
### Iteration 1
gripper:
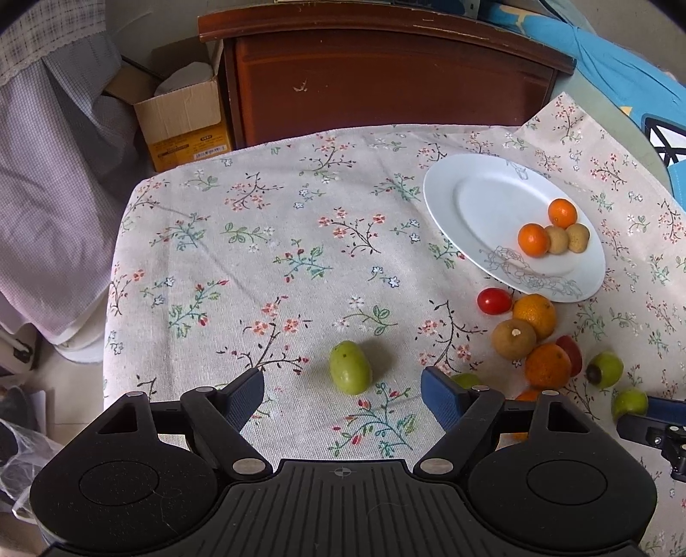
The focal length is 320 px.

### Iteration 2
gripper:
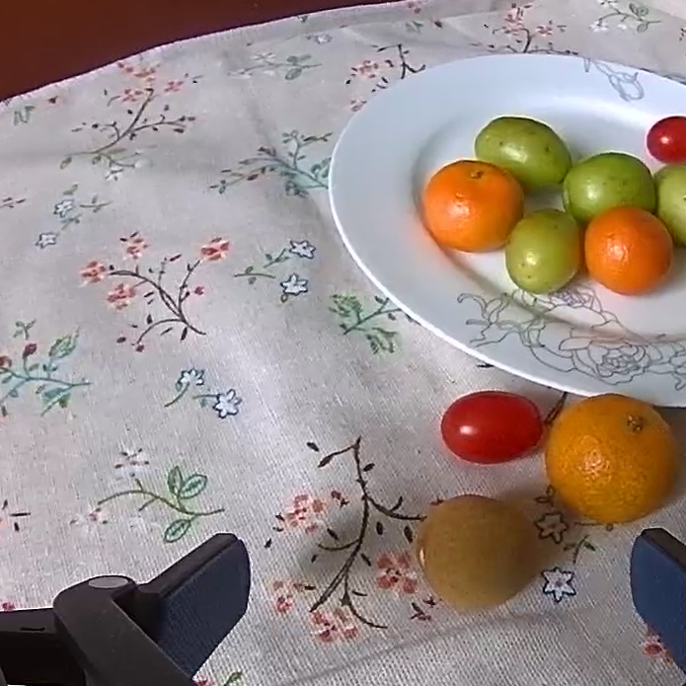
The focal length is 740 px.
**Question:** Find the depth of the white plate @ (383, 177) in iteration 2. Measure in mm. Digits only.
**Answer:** 261

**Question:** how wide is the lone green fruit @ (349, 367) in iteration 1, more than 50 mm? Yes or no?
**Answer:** No.

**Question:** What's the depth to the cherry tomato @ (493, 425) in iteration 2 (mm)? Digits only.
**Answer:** 194

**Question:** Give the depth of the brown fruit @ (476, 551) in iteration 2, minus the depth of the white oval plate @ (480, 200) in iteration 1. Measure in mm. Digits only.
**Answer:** -126

